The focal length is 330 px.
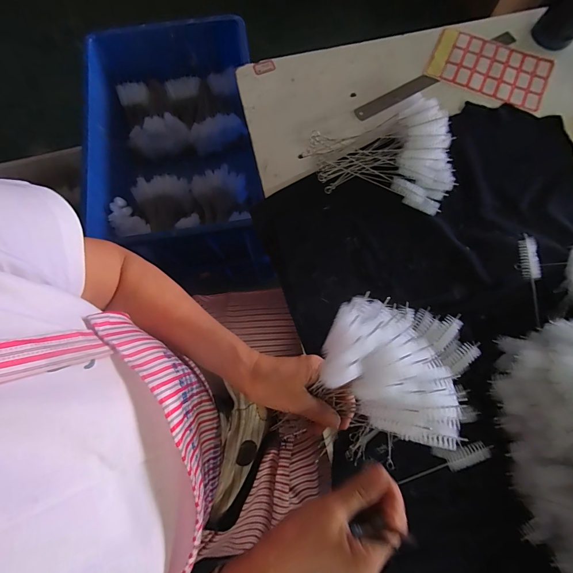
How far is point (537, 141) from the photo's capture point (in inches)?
20.95

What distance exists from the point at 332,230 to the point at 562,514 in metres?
0.413

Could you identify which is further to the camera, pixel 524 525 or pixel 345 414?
pixel 524 525

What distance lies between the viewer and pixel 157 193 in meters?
0.846

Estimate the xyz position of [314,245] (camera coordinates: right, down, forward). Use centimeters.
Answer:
(4.1, -5.9, 47.5)

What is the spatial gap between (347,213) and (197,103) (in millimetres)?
737

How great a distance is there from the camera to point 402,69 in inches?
22.36

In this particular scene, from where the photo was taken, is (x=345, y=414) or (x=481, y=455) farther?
(x=481, y=455)

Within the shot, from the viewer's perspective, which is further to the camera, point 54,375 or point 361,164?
point 361,164

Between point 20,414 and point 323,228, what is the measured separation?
0.398 metres

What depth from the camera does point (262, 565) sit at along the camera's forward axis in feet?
0.889

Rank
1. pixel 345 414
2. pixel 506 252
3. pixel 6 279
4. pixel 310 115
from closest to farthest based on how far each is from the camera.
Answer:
pixel 6 279, pixel 345 414, pixel 506 252, pixel 310 115

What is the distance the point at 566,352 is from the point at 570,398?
0.158 feet

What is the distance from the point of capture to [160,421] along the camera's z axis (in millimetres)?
227

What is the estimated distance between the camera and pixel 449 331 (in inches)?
15.82

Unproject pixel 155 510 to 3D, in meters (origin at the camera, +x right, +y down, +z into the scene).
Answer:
(-0.090, 0.153, 0.223)

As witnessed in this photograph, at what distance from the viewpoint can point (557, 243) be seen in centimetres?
47.8

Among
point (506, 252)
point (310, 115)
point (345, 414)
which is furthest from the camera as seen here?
point (310, 115)

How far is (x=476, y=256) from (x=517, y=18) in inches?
18.89

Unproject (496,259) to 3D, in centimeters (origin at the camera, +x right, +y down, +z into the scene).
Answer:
(30.4, -3.9, 47.2)

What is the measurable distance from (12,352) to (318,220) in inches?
15.28

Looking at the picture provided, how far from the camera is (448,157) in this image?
1.580 feet

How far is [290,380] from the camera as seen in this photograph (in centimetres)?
31.9
